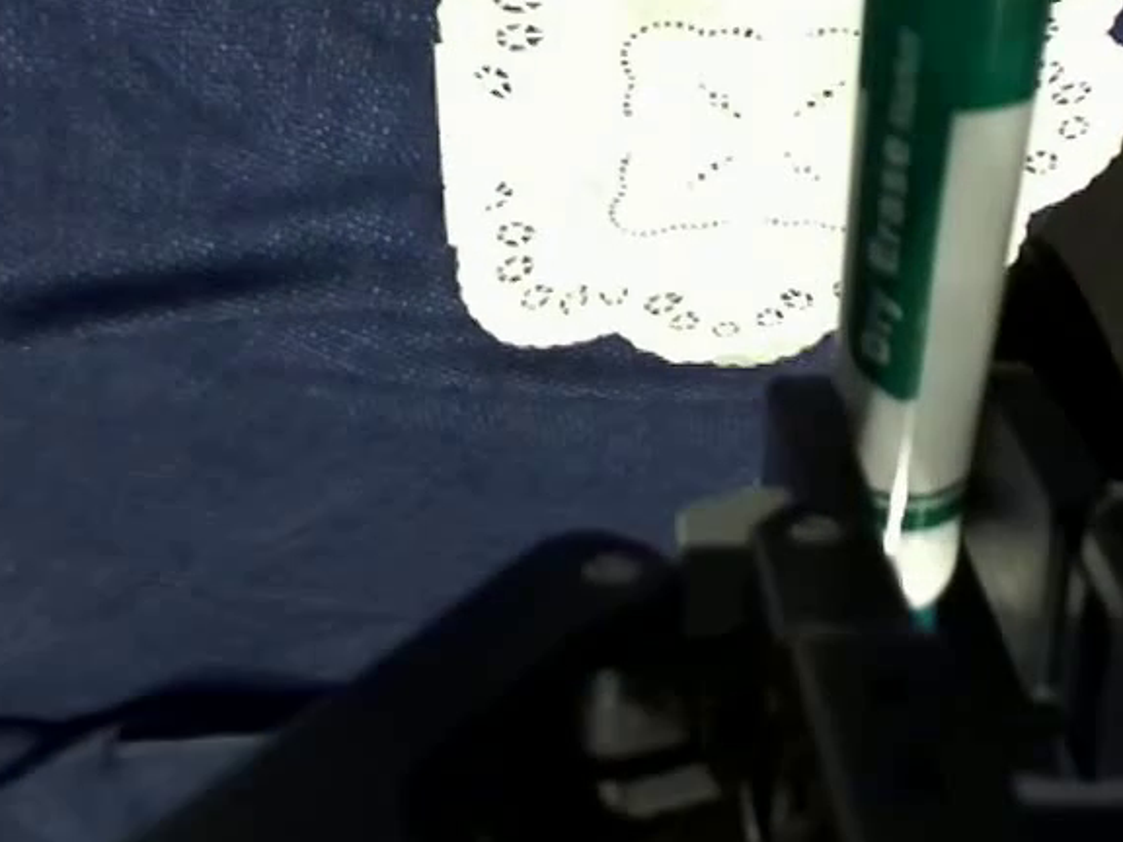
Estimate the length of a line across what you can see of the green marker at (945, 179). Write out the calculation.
True size ~ 1.7 cm
Edges: (851, 173), (1022, 185)
Apparent size = sqrt((1022 - 851)**2 + (185 - 173)**2) = 171 px
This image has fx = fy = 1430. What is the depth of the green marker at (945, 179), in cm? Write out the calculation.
Distance = focal length * true size / apparent size = 1430 * 1.7 / 171 = 14.2 cm
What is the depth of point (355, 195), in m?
0.492
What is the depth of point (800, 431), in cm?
15.1
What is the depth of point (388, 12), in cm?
43.2
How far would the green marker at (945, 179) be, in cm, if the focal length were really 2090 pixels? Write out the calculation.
Distance = focal length * true size / apparent size = 2090 * 1.7 / 171 = 20.8 cm
